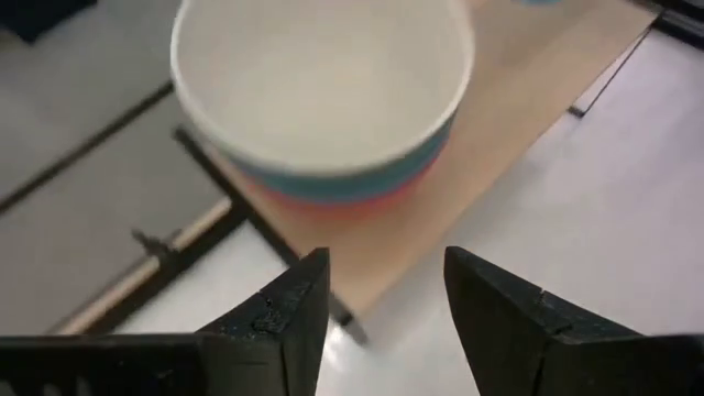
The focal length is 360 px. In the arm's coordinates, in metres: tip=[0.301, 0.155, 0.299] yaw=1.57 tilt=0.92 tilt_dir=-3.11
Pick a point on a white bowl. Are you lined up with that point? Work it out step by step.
White bowl: pixel (319, 81)
Going straight down, the gripper lands at: (380, 379)
Offset right in the image ≈ -0.033 m
Offset up in the image ≈ 0.130 m
Image right, in the arm's axes = (cos(yaw), sin(yaw)) = (cos(1.57), sin(1.57)) = (0.001, 1.000)
Image up, in the arm's axes = (-sin(yaw), cos(yaw)) = (-1.000, 0.001)
Move = offset right × image right + offset up × image up = -0.033 × (0.001, 1.000) + 0.130 × (-1.000, 0.001) = (-0.130, -0.033) m
Goal = tip + move = (0.301, 0.155) + (-0.130, -0.033) = (0.171, 0.122) m
Length of the move = √((-0.130)² + (-0.033)²) = 0.134 m
Lined up (within 0.02 m)? 0.134 ≥ 0.02, so no
